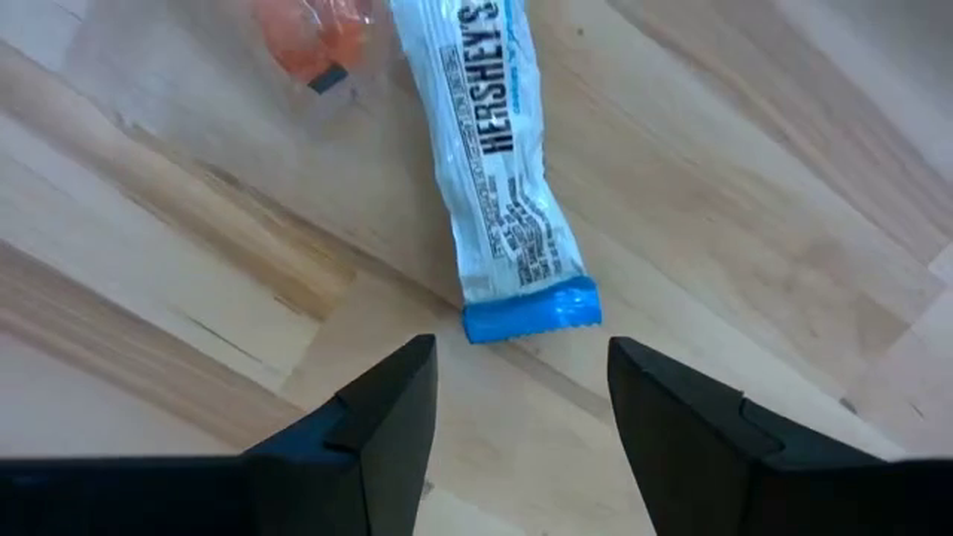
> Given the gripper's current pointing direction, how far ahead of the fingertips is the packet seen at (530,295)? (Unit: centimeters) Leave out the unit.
0.8
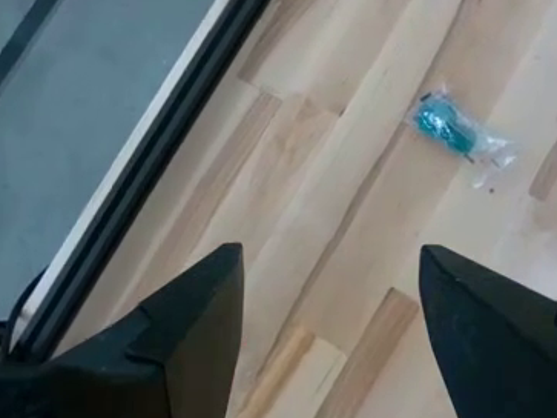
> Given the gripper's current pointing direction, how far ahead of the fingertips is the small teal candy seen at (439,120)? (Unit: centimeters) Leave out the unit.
22.8
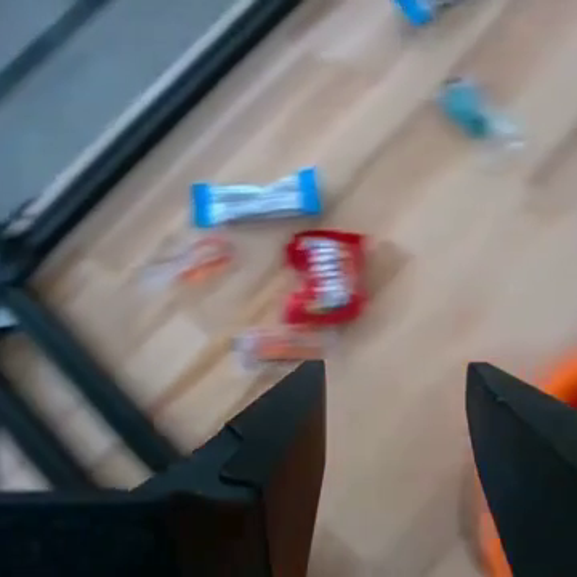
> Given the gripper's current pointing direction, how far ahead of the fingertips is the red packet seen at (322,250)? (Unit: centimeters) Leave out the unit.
23.3
